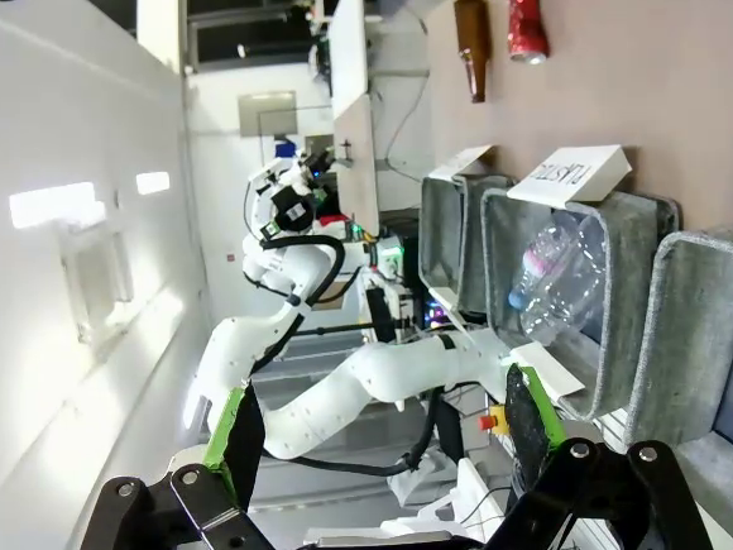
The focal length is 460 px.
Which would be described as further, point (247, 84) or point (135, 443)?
point (247, 84)

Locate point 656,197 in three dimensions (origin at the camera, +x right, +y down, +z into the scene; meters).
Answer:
(0.296, -0.079, 0.400)

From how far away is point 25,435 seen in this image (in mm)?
1616

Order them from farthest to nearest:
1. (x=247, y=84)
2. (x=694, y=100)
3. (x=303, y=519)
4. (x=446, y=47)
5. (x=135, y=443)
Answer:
(x=247, y=84), (x=303, y=519), (x=135, y=443), (x=446, y=47), (x=694, y=100)

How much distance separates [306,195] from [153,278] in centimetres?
322.2

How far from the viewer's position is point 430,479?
2.66 metres

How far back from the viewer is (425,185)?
94.9 centimetres

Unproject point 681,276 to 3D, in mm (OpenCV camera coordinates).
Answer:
(255, 1, 312)

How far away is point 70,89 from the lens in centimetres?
233.7

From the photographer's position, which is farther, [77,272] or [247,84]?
[247,84]

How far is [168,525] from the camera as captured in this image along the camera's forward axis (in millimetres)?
90

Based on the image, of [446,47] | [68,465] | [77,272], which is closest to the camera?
[446,47]

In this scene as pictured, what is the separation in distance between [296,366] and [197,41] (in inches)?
166.64

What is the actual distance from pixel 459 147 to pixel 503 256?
14.63 inches

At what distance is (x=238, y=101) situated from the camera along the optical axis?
17.059 ft

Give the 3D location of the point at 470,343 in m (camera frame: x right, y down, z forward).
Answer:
(0.227, 0.148, 0.978)

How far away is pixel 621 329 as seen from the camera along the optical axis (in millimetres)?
388

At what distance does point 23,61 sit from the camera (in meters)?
1.78

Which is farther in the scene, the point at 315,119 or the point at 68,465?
the point at 315,119

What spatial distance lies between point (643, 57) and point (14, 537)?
2431mm

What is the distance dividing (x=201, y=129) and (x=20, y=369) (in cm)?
414.1

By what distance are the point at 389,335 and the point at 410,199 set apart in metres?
0.84

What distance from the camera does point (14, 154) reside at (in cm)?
178.0
